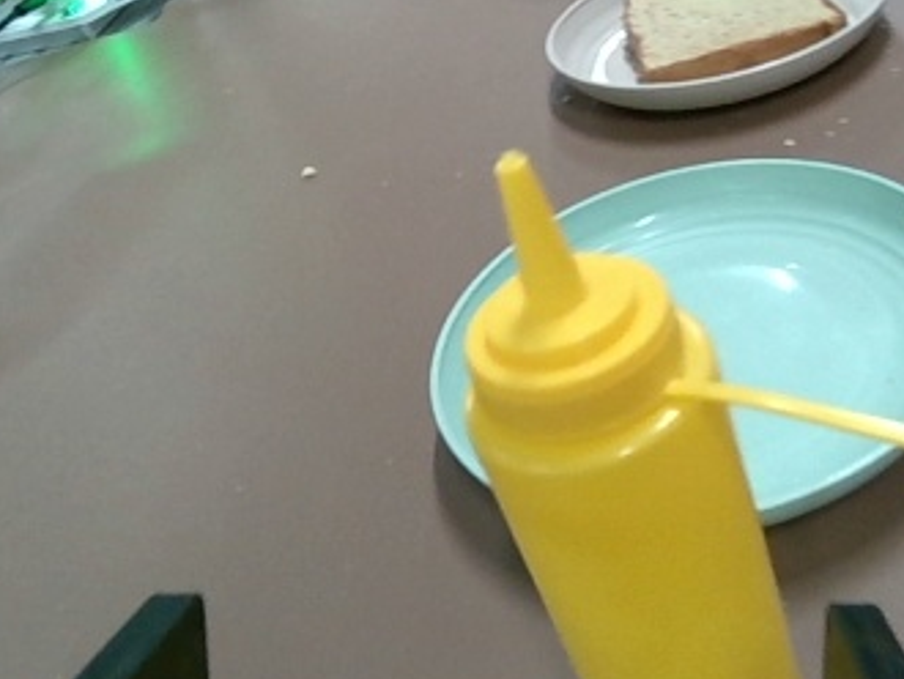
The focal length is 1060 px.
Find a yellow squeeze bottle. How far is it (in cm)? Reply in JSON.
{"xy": [617, 480], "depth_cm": 17.4}
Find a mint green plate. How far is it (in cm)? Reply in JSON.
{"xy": [836, 288], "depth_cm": 40.1}
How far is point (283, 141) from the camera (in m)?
0.67
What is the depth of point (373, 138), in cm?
64.1
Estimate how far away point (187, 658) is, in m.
0.14
